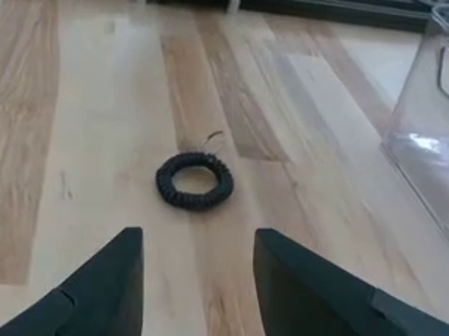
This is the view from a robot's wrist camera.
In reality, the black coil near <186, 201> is 4.9 centimetres wide.
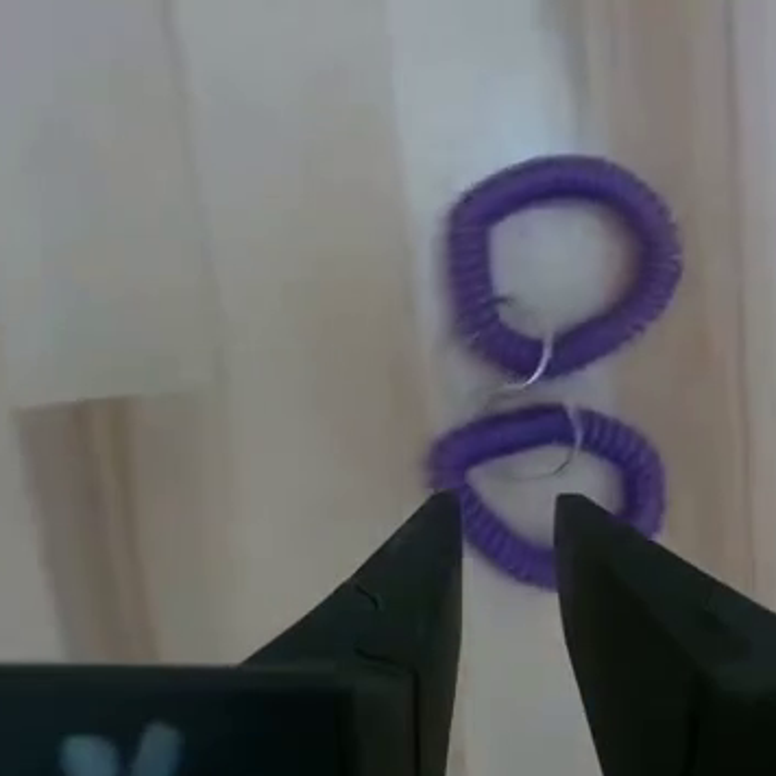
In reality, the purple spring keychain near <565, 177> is 5.3 centimetres wide.
